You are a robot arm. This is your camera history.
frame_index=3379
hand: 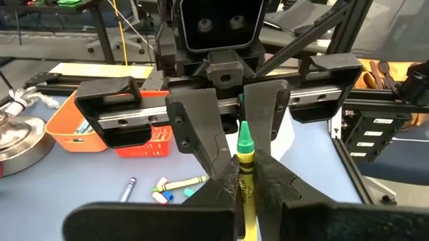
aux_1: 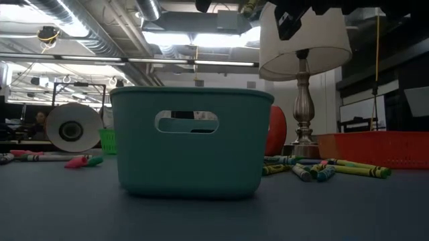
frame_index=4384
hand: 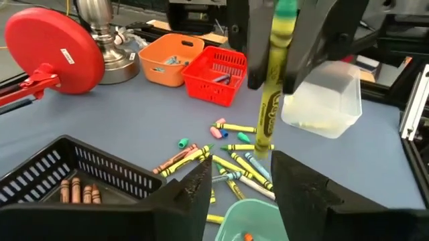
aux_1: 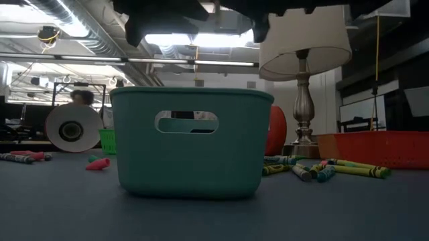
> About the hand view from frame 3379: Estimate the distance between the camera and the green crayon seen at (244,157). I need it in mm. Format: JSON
{"value_mm": 92}
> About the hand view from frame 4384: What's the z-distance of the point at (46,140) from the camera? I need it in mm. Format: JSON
{"value_mm": 330}
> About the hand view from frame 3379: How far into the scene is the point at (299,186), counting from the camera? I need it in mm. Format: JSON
{"value_mm": 67}
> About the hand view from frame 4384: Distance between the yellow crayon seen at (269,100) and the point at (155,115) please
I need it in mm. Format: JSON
{"value_mm": 327}
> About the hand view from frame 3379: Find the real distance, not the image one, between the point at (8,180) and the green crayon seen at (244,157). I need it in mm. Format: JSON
{"value_mm": 454}
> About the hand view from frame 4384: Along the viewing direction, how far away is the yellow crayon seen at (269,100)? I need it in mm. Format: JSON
{"value_mm": 99}
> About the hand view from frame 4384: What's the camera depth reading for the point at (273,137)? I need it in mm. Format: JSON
{"value_mm": 386}
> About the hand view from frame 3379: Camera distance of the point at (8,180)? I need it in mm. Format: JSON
{"value_mm": 359}
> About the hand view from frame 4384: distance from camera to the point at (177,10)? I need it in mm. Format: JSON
{"value_mm": 165}
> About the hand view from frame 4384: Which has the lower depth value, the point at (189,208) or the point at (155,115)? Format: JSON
{"value": "point at (189,208)"}
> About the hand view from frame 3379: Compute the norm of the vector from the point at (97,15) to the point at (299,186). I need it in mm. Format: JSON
{"value_mm": 2144}
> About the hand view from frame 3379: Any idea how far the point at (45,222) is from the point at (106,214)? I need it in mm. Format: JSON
{"value_mm": 380}
